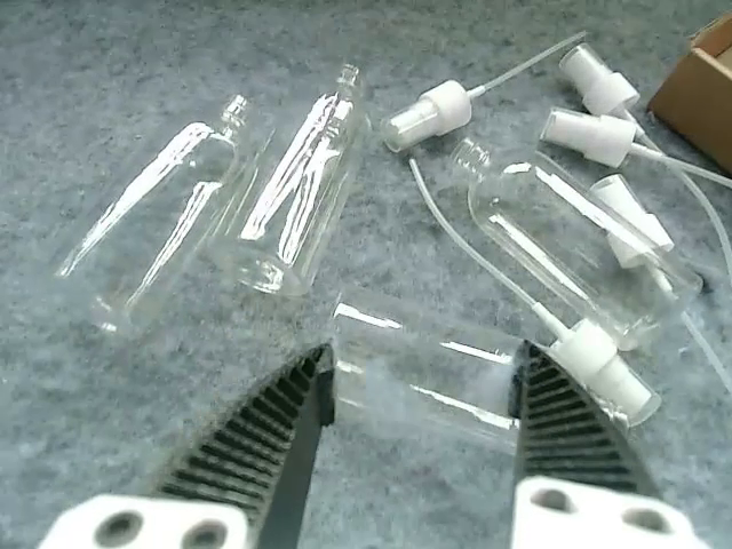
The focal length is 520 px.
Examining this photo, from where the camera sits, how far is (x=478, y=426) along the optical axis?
200 millimetres

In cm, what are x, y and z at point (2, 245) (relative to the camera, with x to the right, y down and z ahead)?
(-15.2, -1.3, 21.6)

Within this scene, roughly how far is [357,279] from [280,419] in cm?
12.4

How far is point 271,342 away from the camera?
0.682 feet

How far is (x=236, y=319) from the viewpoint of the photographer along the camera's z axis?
21.1 centimetres

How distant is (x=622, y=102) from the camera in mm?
264

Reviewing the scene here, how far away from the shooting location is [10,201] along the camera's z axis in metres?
0.225

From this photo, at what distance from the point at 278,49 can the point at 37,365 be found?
195 mm

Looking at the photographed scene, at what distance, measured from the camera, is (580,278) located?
0.235 m

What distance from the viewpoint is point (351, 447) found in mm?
193

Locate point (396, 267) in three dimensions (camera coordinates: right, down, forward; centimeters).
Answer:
(1.3, -0.4, 22.9)

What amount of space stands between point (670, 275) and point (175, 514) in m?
0.236

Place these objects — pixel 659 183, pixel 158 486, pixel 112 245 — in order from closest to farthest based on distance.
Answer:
1. pixel 158 486
2. pixel 112 245
3. pixel 659 183

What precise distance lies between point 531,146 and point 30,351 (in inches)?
9.63

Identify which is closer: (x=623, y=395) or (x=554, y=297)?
(x=623, y=395)

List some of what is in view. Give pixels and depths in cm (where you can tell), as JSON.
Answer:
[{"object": "clear bottle", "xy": [440, 364]}, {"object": "grey counter", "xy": [114, 68], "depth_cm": 26.5}]

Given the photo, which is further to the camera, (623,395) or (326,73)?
(326,73)

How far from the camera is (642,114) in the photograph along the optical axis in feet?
0.936
